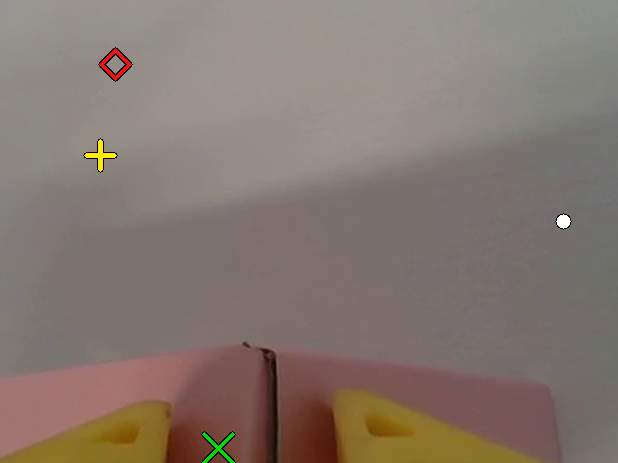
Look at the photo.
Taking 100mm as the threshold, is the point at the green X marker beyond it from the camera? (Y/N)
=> N
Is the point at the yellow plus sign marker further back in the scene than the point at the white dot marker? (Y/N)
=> Y
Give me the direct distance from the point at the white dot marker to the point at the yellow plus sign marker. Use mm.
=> 208mm
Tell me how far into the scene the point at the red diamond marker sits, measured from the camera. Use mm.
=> 303mm
